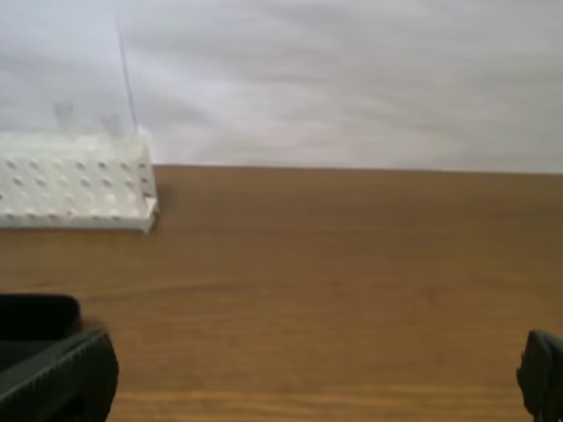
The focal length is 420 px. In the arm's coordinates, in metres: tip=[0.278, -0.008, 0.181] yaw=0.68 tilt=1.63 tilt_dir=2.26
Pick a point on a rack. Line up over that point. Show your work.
Rack: pixel (56, 183)
Spot straight below the gripper: below the image
Gap right in the image ~ -0.286 m
Gap up in the image ~ 0.301 m
Image right, in the arm's axes = (cos(yaw), sin(yaw)) = (cos(0.68), sin(0.68)) = (0.778, 0.629)
Image up, in the arm's axes = (-sin(yaw), cos(yaw)) = (-0.629, 0.778)
Move = gap right * image right + gap up * image up = -0.286 * (0.778, 0.629) + 0.301 * (-0.629, 0.778) = (-0.412, 0.054) m
Target = tip + move = (0.278, -0.008) + (-0.412, 0.054) = (-0.134, 0.046) m
Distance to move = sqrt((-0.412)**2 + 0.054**2) = 0.416 m
Lined up to begin with (within 0.02 m)? 0.416 >= 0.02, so no
